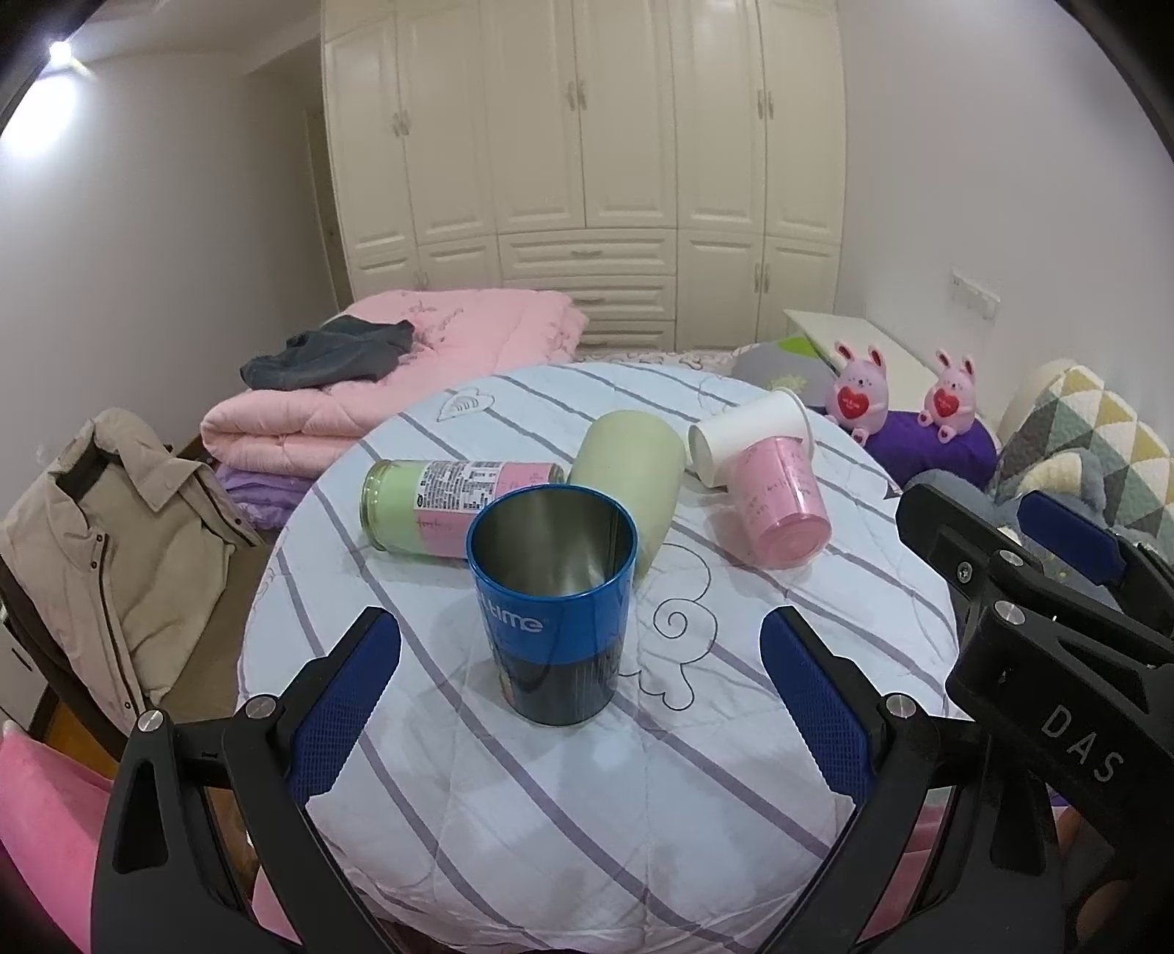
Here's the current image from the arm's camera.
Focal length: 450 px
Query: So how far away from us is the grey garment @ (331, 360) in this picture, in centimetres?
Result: about 97 centimetres
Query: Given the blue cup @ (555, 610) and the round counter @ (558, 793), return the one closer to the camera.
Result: the blue cup
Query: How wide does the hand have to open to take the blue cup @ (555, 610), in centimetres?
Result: about 6 centimetres
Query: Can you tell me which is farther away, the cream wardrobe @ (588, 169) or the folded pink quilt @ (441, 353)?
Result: the cream wardrobe
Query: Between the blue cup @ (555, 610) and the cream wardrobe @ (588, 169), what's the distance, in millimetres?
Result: about 1995 millimetres
